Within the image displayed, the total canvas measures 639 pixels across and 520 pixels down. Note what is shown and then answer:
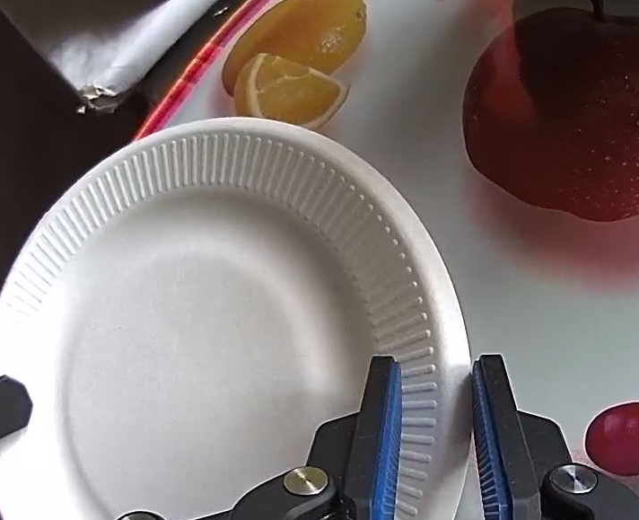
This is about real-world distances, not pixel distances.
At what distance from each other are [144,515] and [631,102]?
0.517 feet

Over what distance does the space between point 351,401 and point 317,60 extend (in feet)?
0.422

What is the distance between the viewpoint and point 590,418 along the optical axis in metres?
0.113

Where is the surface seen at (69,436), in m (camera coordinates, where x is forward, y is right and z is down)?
(0.174, -0.090, 0.062)

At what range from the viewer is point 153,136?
0.186m

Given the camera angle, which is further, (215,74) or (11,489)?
(215,74)

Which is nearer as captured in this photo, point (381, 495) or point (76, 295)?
point (381, 495)

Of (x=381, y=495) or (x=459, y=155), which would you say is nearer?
(x=381, y=495)

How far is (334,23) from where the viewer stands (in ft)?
0.680

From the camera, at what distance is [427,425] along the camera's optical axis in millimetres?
117

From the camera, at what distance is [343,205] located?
0.494ft

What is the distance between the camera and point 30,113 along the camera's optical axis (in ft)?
2.952

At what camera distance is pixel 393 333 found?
134mm

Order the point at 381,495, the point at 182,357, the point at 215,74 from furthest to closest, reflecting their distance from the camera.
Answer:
the point at 215,74, the point at 182,357, the point at 381,495

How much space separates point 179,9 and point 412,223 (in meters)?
0.241

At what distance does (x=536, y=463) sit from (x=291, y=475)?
3.9 cm

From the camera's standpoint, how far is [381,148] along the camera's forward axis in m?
0.171

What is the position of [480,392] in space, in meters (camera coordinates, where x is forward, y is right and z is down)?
(0.104, 0.031, 0.027)

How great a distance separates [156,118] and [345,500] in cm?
20.6

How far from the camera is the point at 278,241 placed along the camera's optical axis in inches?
6.48

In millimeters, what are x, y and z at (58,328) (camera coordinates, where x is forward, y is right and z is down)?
(188, -97, 26)

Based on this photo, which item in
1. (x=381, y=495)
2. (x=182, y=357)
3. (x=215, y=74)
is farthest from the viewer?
(x=215, y=74)

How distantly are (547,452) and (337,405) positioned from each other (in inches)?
2.59
